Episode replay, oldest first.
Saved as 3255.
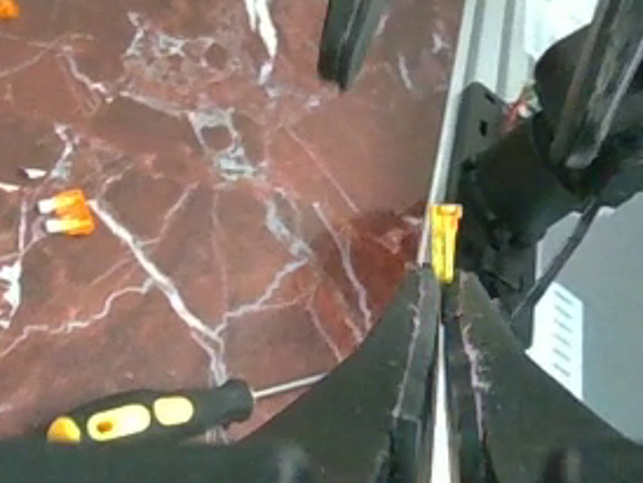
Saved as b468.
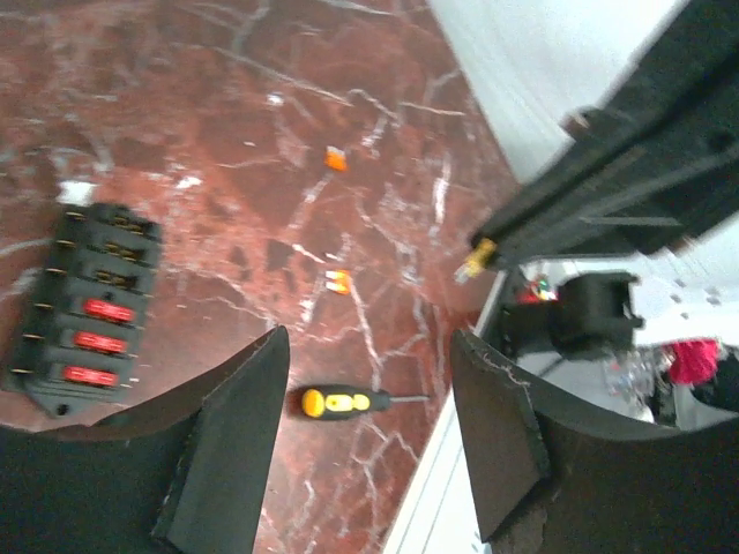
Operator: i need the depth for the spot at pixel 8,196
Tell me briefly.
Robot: Its depth is about 215 mm.
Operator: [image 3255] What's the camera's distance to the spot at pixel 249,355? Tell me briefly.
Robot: Estimated at 409 mm.
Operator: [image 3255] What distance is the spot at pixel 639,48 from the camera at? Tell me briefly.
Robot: About 137 mm from the camera.
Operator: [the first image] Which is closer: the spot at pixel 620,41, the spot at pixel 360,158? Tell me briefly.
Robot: It looks like the spot at pixel 620,41 is nearer.
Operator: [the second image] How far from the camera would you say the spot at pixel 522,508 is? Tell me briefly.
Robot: Its depth is about 78 mm.
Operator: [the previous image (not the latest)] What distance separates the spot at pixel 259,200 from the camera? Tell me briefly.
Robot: Somewhere near 455 mm.
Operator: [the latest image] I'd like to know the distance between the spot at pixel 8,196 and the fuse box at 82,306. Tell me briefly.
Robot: Around 70 mm, point to point.
